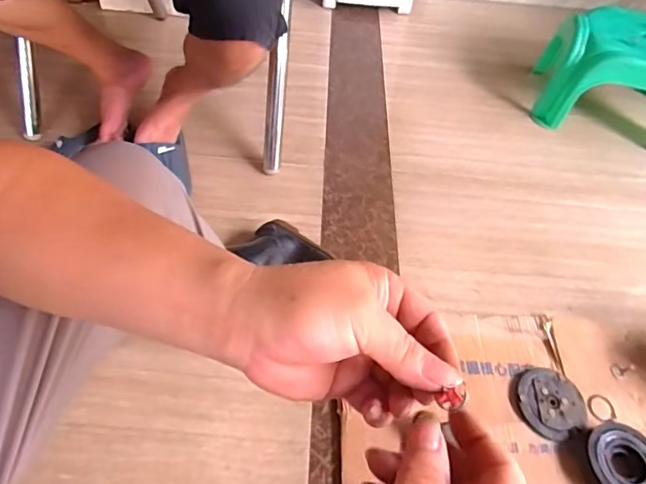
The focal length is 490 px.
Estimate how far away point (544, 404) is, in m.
0.749
